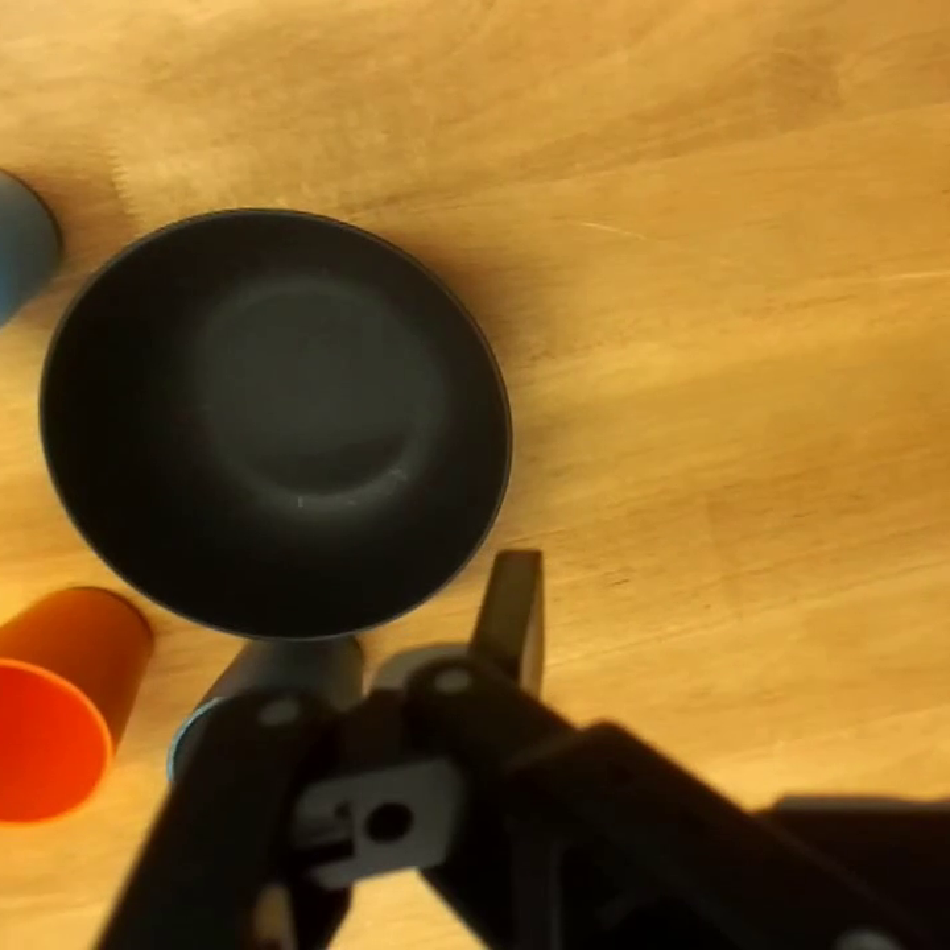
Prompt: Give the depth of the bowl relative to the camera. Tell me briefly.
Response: Approximately 42 cm.

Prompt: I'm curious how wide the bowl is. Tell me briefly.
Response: Something like 17 cm.

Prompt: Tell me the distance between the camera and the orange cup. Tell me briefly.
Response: The depth is 43 cm.

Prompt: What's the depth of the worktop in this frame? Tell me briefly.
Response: Approximately 43 cm.

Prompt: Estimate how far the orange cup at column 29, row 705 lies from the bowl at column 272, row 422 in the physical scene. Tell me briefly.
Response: Best guess: 17 cm.

